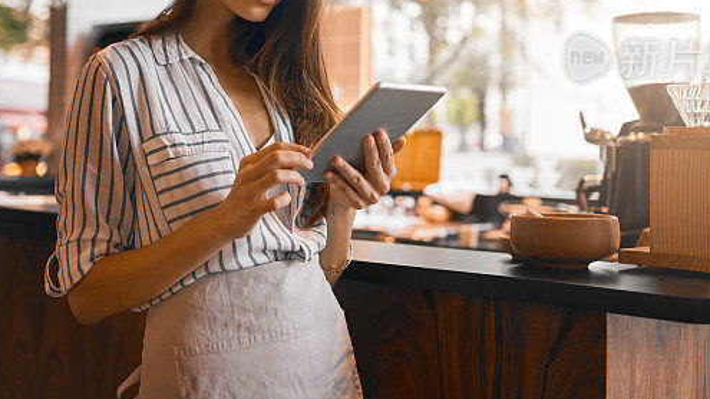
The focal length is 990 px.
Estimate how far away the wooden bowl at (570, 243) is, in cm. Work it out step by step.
Endpoints: (506, 239), (620, 242)
True size ≈ 17.9 cm
Size in the image = sqrt((620 - 506)^2 + (242 - 239)^2) = 114 px
Distance from the camera = focal length * true size / size in the image = 990 * 17.9 / 114 = 155.4 cm
